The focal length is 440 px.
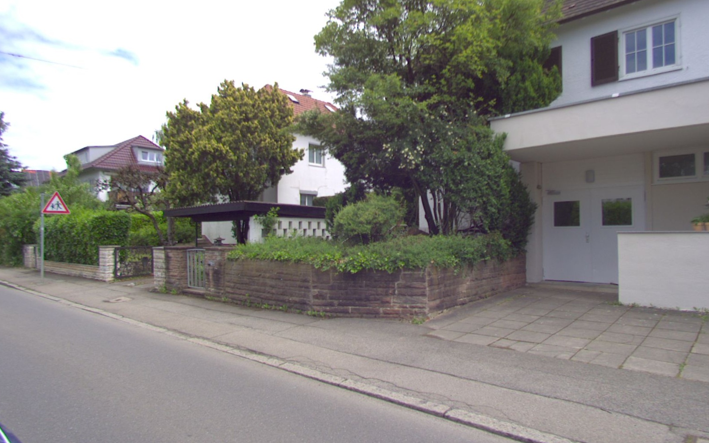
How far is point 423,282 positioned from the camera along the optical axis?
729cm

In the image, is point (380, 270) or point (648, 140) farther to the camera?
point (648, 140)

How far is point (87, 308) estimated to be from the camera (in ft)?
32.7

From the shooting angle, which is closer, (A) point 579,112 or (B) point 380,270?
(B) point 380,270

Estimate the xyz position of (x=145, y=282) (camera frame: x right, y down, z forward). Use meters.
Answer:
(-6.64, 1.88, 14.18)

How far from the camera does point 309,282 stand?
7930 millimetres

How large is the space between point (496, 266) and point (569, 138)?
2.80 metres

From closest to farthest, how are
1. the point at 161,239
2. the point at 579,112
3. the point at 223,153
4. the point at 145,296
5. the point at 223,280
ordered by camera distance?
the point at 579,112, the point at 223,280, the point at 145,296, the point at 223,153, the point at 161,239

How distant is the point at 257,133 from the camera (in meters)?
18.1

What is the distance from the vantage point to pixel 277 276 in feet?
27.9

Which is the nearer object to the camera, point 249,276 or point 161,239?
point 249,276

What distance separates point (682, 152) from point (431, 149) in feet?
16.8

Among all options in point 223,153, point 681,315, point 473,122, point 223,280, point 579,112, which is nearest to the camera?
point 681,315

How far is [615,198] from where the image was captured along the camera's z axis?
9799mm

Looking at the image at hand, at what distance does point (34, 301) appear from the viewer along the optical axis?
11.4m

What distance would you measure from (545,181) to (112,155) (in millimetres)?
39161

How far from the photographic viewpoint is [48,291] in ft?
43.2

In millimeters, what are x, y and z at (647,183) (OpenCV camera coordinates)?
(6162, -768, 9260)

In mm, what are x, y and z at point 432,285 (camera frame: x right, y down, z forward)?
(1296, 1031, 7342)

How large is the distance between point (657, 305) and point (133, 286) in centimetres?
1306

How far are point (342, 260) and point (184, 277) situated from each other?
5.41 meters

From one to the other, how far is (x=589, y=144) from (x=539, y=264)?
9.84ft

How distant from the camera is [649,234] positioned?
7.56 metres
